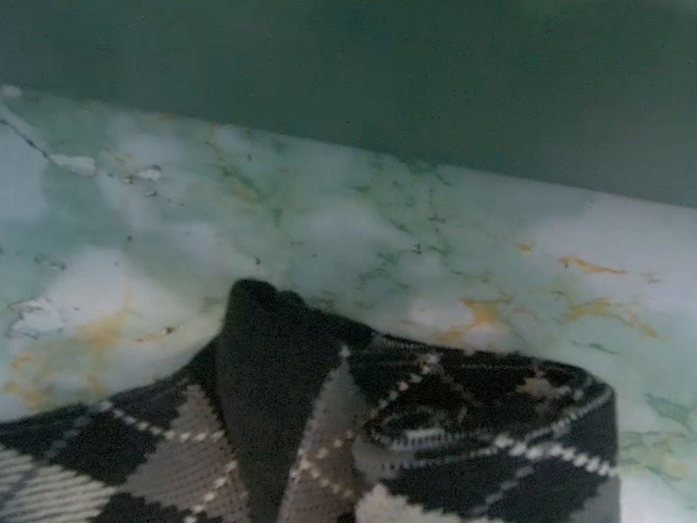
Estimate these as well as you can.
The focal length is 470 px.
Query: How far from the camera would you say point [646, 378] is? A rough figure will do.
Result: About 0.11 m from the camera.
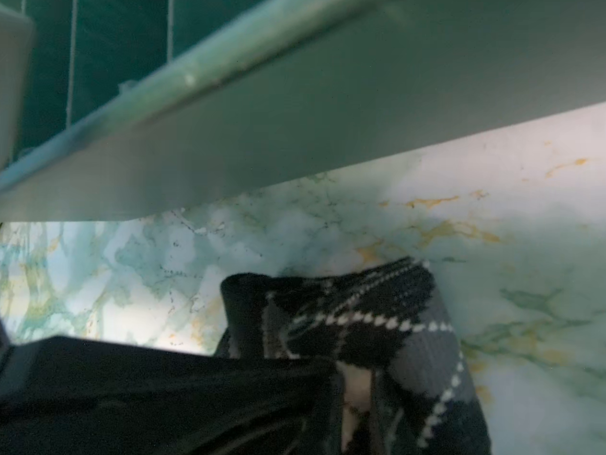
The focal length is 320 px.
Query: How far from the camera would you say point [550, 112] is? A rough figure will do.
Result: About 0.08 m from the camera.
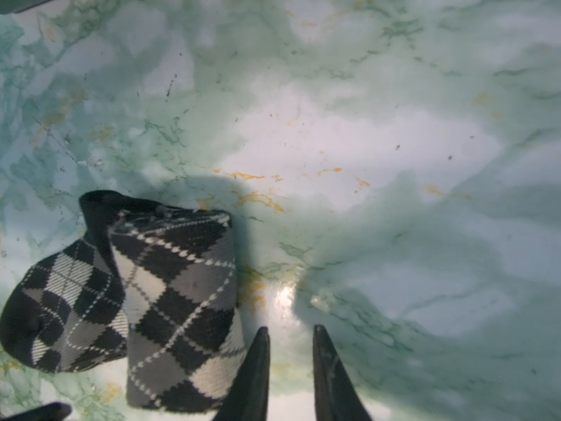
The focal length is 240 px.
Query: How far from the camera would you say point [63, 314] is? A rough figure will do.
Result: About 0.17 m from the camera.
